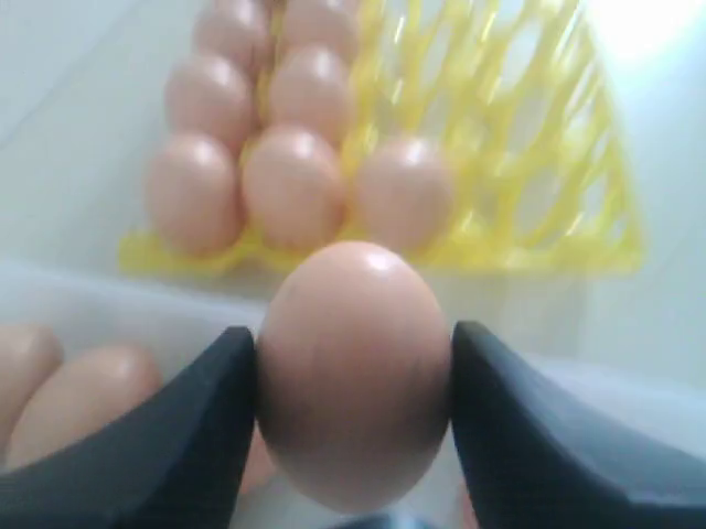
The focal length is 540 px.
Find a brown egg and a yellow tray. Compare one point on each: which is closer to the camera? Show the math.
Brown egg: at (354, 342), depth ≈ 10.5 cm
Yellow tray: at (527, 135), depth ≈ 31.1 cm
Compare the depths: 10.5 < 31.1
Closer: brown egg
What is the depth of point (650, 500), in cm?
6.3
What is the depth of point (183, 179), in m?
0.230
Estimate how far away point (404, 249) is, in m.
0.222
